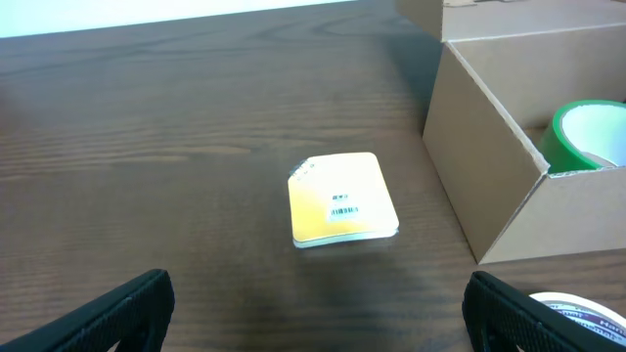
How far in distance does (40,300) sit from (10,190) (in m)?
0.14

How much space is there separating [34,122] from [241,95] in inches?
9.55

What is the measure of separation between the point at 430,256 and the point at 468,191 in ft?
0.18

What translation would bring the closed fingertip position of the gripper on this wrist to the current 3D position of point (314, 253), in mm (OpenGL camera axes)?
(1, -24, -145)

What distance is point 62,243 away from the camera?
0.26 metres

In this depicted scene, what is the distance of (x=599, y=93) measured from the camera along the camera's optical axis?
0.961 ft

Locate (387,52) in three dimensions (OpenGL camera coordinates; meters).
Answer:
(0.098, 0.168, -0.428)

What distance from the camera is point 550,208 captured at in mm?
175

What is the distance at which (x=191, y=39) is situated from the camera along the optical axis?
483mm

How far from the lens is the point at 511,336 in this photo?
0.07m

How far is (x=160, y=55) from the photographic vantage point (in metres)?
0.46

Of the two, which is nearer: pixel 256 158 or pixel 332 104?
pixel 256 158

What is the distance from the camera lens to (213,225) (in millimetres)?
261

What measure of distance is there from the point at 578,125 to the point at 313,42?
1.086 feet

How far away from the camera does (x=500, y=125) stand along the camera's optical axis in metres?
0.18

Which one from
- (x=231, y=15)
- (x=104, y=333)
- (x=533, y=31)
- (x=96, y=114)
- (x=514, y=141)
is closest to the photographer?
(x=104, y=333)

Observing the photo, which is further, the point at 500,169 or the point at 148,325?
the point at 500,169

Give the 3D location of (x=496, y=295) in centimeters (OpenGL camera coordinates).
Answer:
(4.5, -3.0, -7.9)

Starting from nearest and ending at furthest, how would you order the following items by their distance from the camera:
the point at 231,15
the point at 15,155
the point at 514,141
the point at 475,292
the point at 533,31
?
the point at 475,292, the point at 514,141, the point at 533,31, the point at 15,155, the point at 231,15

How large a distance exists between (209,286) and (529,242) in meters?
0.22

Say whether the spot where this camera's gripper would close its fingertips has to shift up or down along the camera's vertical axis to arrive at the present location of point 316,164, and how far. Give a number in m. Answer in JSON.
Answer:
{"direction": "up", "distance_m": 0.044}

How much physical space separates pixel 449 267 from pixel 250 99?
0.28 meters

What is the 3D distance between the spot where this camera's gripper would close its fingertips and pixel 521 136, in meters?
0.14

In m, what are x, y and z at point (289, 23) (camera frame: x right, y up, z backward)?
(-0.041, 0.242, -0.501)

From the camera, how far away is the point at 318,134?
0.33 metres

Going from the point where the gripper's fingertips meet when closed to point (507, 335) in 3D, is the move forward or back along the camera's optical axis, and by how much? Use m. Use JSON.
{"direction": "back", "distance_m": 0.020}
